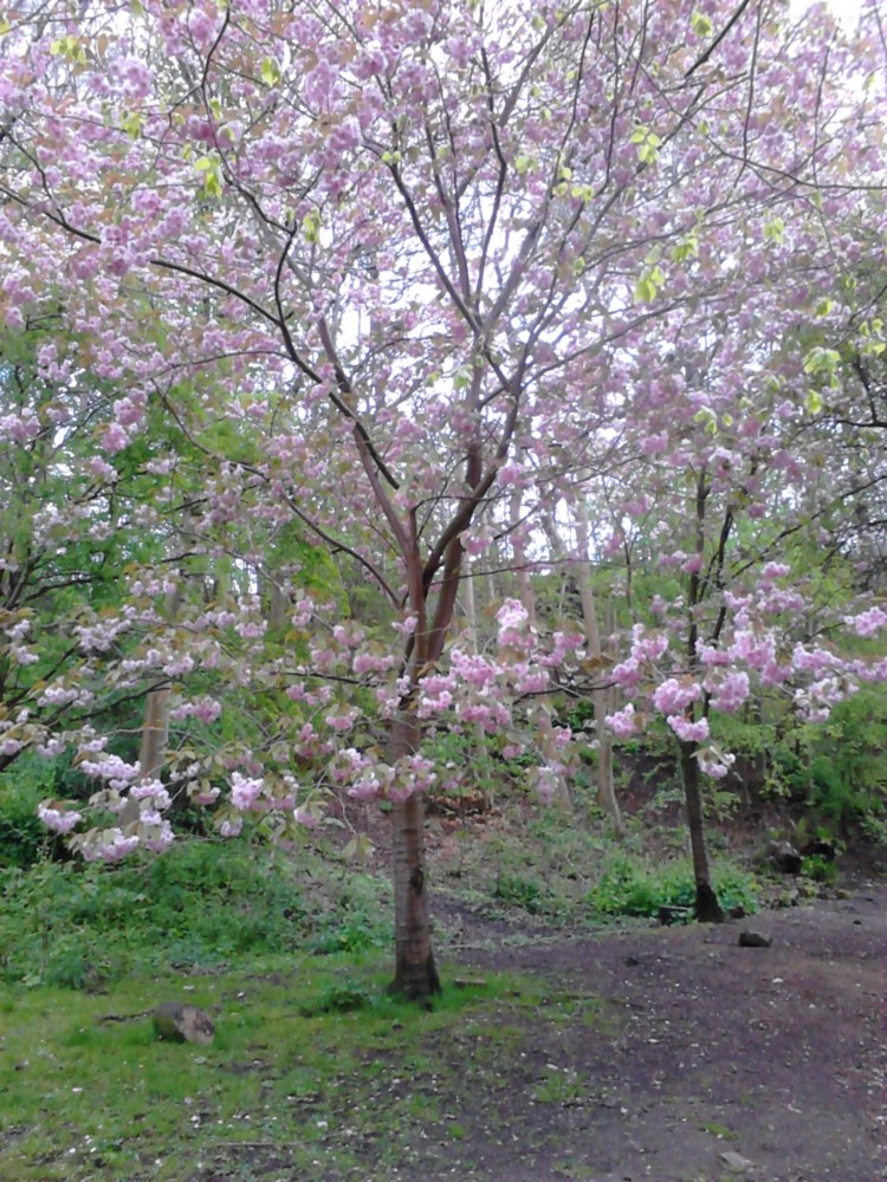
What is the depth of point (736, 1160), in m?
4.141
